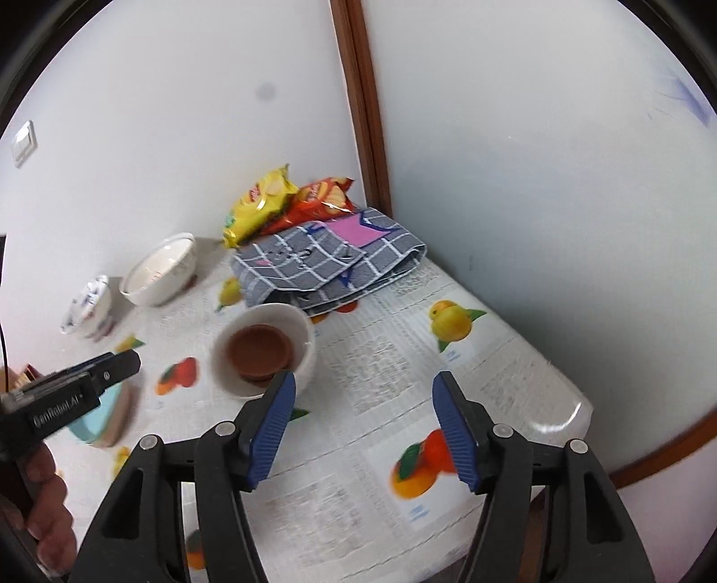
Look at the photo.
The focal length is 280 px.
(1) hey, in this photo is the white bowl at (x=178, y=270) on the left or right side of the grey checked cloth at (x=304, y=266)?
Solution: left
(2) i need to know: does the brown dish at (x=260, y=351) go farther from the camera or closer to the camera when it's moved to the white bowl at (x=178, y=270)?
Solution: farther
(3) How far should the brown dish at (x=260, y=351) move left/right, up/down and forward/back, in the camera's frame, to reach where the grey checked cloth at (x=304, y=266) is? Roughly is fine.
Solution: right by 1 inch; up by 4 inches; forward by 5 inches
